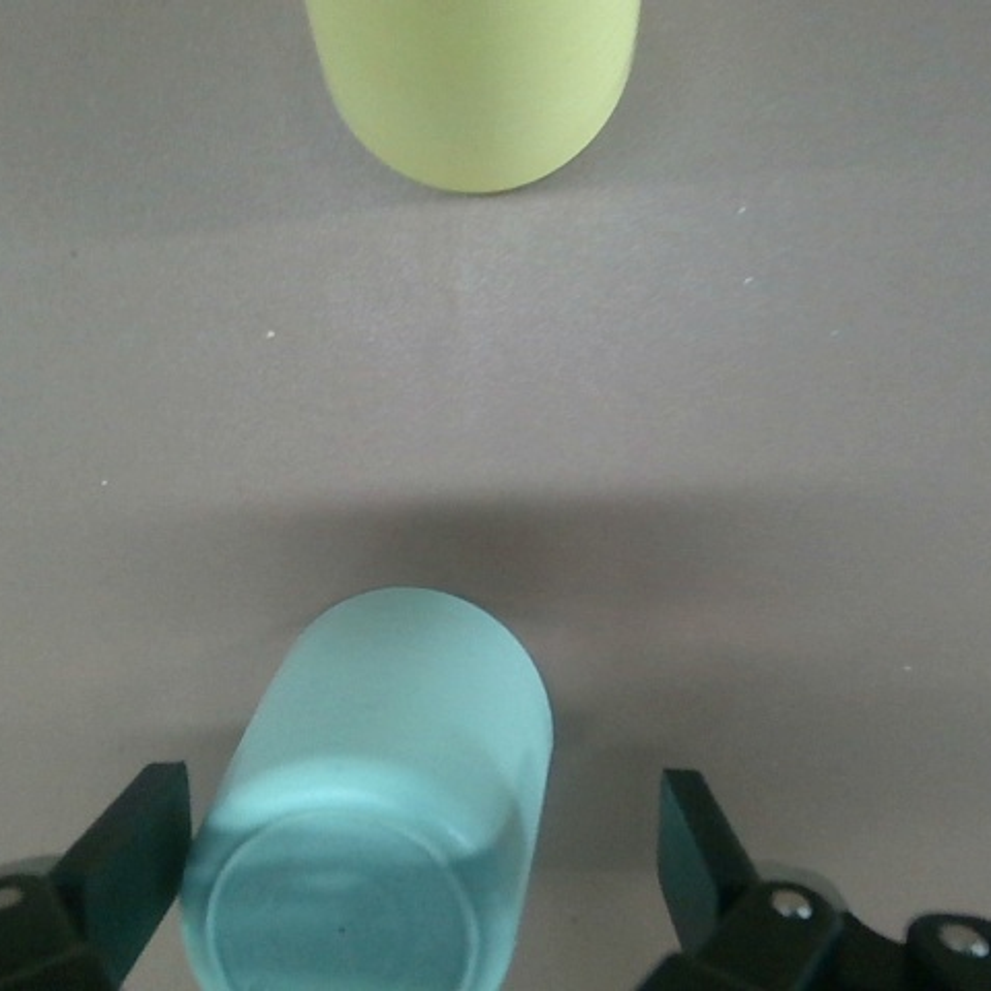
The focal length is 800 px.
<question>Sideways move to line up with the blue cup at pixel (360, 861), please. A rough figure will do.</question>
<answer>That's 0.01 metres to the left.</answer>
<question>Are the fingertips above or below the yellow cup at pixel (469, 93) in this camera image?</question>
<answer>The fingertips appear below the yellow cup at pixel (469, 93) in the camera image.</answer>
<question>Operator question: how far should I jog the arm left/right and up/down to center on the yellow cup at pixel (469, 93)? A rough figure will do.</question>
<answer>0.01 metres to the right and 0.14 metres up in the gripper's own frame.</answer>
